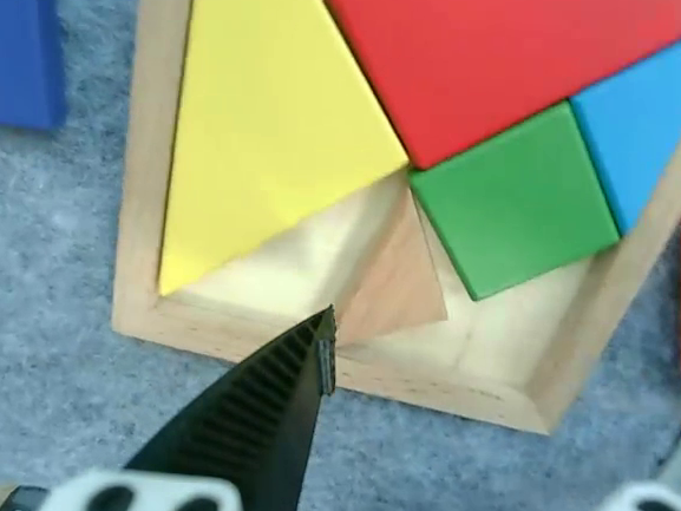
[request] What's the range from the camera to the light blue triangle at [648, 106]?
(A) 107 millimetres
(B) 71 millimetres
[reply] (A)
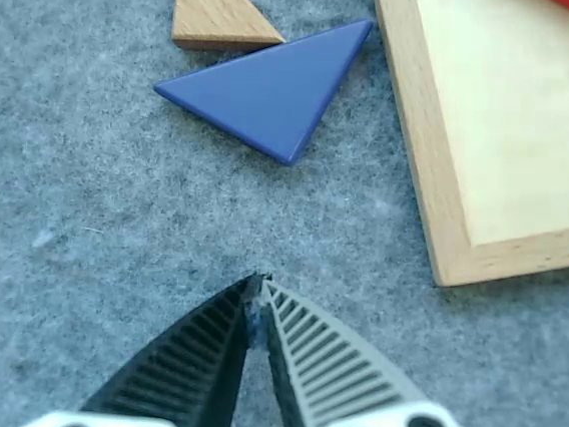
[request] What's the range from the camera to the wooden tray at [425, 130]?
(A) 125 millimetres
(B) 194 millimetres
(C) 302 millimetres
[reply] (A)
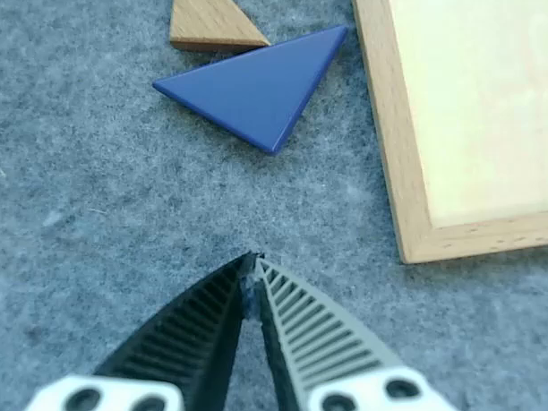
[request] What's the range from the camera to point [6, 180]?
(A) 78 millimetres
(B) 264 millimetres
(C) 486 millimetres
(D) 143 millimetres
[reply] (D)
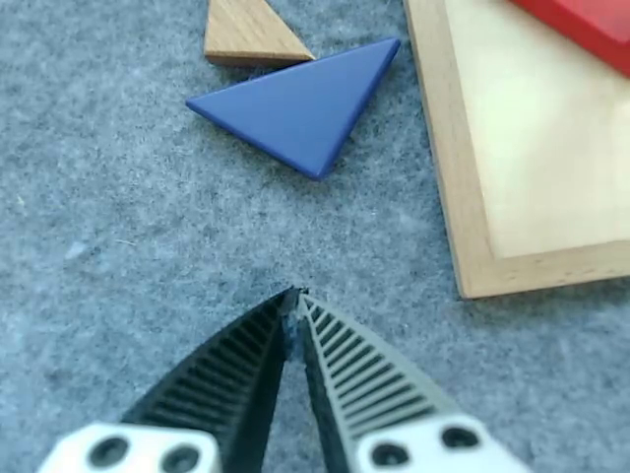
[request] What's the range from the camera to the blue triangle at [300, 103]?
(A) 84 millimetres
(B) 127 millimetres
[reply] (B)
